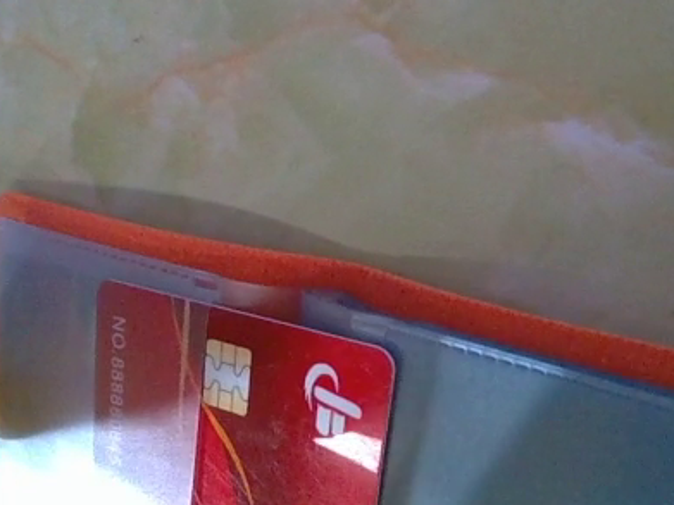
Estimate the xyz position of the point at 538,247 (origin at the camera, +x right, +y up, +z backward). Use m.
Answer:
(0.028, 0.001, -0.094)

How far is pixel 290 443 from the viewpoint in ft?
0.363

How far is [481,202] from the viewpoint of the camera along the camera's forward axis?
97 millimetres

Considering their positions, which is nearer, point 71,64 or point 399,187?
point 399,187

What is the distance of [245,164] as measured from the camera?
4.39 inches

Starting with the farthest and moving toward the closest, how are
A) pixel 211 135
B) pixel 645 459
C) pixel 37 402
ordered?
pixel 37 402, pixel 211 135, pixel 645 459

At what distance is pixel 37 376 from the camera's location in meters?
0.136

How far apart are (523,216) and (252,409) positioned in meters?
0.055

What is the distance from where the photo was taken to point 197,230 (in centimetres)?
11.7

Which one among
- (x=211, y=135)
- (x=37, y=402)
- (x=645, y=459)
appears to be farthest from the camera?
(x=37, y=402)

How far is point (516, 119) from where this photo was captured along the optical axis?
0.094 meters

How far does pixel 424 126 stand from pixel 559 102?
1.9cm

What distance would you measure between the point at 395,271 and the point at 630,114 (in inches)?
1.54

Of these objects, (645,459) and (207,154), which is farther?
(207,154)

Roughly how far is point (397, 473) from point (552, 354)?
31mm

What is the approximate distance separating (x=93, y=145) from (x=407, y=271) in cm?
6.3

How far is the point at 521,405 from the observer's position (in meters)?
0.096

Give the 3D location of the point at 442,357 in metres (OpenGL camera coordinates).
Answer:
(0.016, -0.016, -0.100)

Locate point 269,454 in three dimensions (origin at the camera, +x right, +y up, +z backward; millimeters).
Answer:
(-11, -34, -113)

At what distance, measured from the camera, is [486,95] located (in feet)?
0.311

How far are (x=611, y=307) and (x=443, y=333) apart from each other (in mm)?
24

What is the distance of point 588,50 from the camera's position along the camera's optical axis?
0.292 feet

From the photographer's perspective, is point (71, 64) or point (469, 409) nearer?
point (469, 409)
